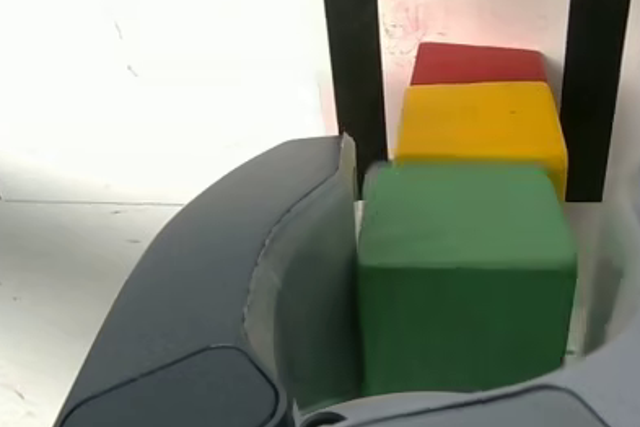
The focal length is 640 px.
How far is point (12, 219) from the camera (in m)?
0.294
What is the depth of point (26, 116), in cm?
26.0
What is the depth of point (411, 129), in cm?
16.4
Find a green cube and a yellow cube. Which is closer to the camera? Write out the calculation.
Green cube: at (469, 331), depth ≈ 11.4 cm
Yellow cube: at (505, 119), depth ≈ 16.6 cm
Comparison: 11.4 < 16.6
Answer: green cube
